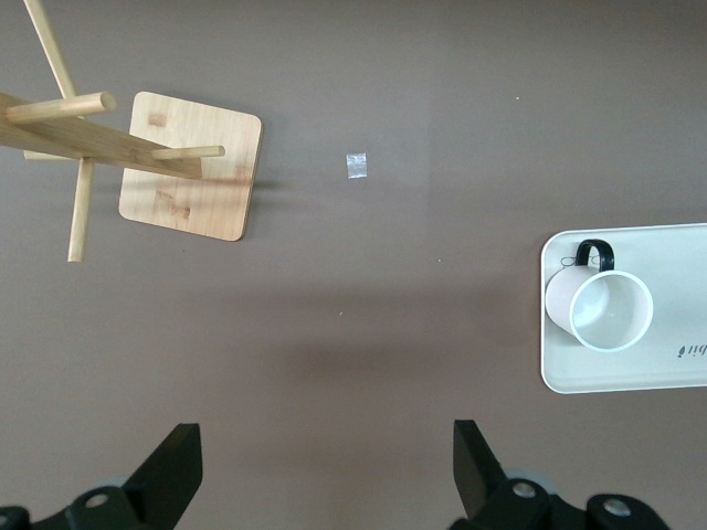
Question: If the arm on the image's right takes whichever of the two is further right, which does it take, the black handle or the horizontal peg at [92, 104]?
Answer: the black handle

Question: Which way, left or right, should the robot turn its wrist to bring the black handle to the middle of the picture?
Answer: right

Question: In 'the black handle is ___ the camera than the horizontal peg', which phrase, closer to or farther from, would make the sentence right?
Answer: farther from

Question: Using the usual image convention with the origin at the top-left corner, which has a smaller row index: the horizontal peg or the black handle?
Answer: the horizontal peg

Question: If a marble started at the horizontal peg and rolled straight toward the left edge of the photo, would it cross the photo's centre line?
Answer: no

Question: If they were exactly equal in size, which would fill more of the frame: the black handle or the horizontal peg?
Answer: the horizontal peg

